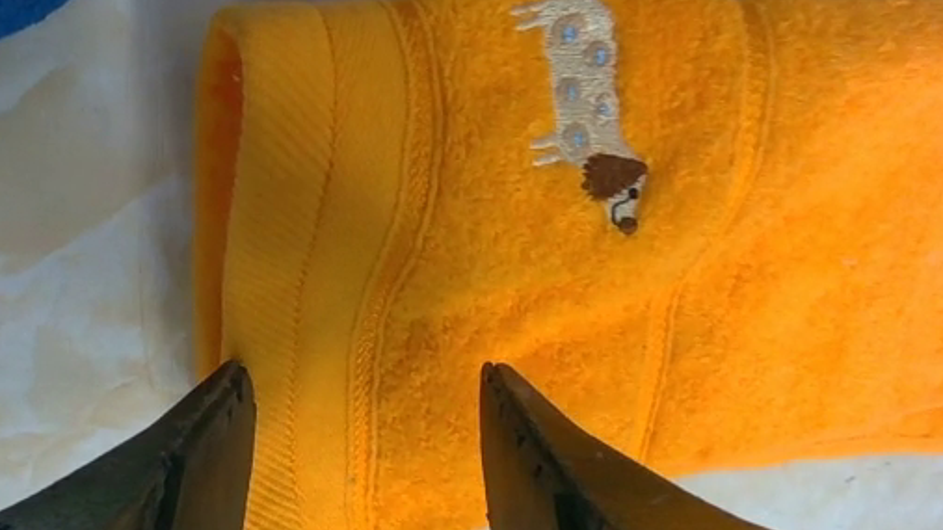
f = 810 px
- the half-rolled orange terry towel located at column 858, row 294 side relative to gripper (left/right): right
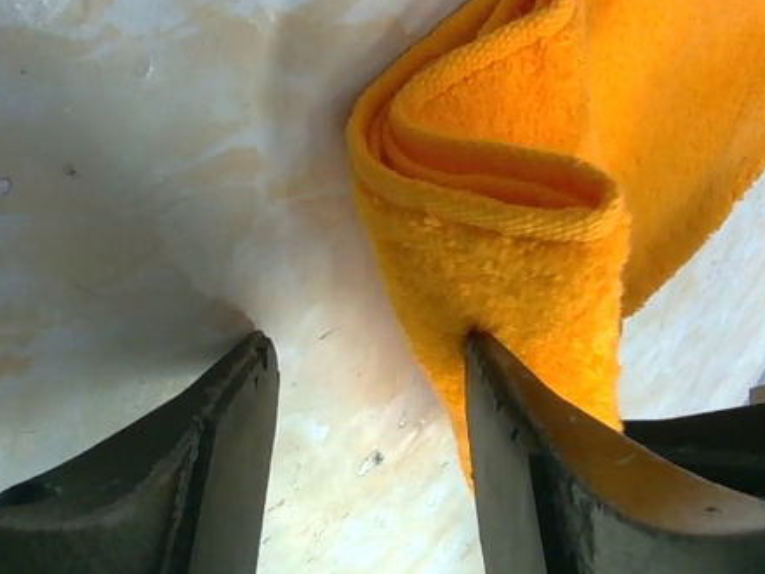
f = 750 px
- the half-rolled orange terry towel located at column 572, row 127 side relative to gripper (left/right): right
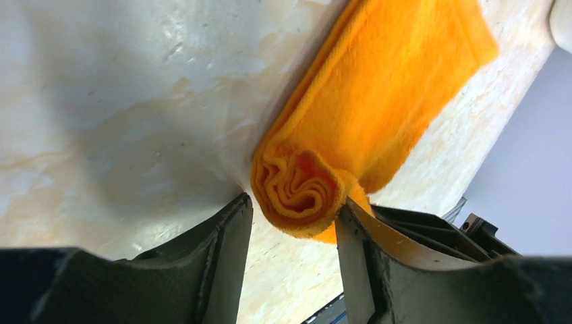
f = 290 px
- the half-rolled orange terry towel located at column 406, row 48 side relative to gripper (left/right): right
